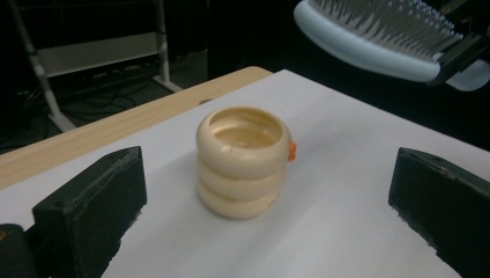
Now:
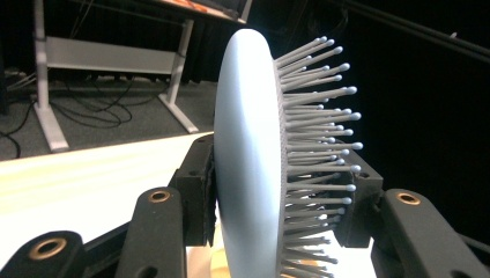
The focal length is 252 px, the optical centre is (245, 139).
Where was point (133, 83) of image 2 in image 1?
[126, 73]
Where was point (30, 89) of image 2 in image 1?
[39, 104]
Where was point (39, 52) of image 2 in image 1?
[36, 66]
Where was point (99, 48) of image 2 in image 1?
[85, 46]
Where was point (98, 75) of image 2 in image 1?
[93, 75]
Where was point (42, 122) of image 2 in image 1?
[60, 128]
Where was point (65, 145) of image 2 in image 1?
hidden
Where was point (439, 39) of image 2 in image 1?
out of view
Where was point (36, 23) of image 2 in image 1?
[23, 39]
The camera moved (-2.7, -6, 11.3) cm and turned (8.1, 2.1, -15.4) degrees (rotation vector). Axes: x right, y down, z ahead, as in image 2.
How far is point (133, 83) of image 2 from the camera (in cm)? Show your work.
Match in image 1: (126, 73)
Lens distortion: small
Without the rotation = (126, 73) rotated by (-8.1, -2.1, 15.4) degrees = (136, 79)
Parallax in y = 79 - 83 = -4 px, too small to triangulate
Depth by eye ≈ 186.9 cm
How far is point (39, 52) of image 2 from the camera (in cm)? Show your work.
Match in image 1: (36, 66)
Lens distortion: small
Without the rotation = (36, 66) rotated by (-8.1, -2.1, 15.4) degrees = (52, 49)
Parallax in x = 52 - 39 = 13 px
Pixels from centre = 52 - 245 = -193 px
Depth = (focal length · move right - pixels from centre · move ahead) / parallax = (252 · (-2.7) - (-193) · 11.3) / 13 = (-680.4 - (-2180.9)) / 13 = 1500.5 / 13 = 115.4 cm
